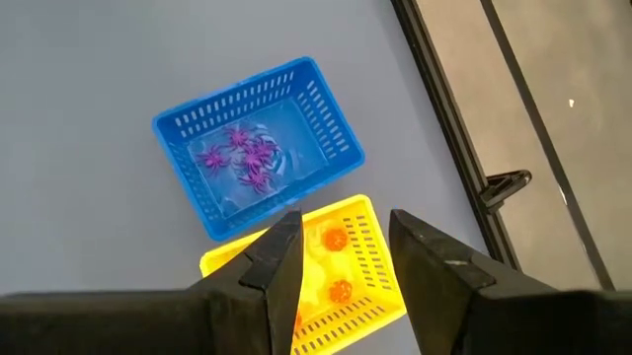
i need the depth for the point at [566, 61]
Answer in mm. A rough figure will do. Spell it out.
Answer:
One thousand six hundred sixty-eight millimetres.
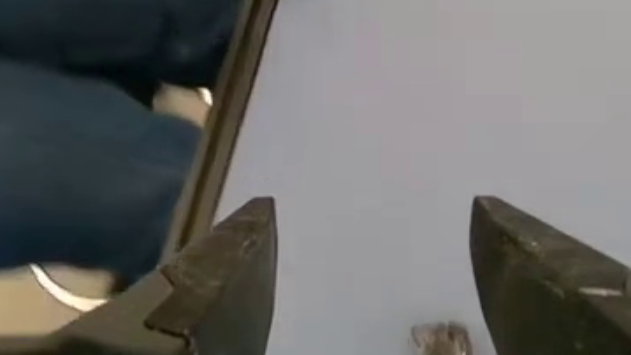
i need the depth for the point at [466, 144]
Answer in mm. A rough figure will do. Spell it out.
Answer:
Two hundred sixty-seven millimetres.
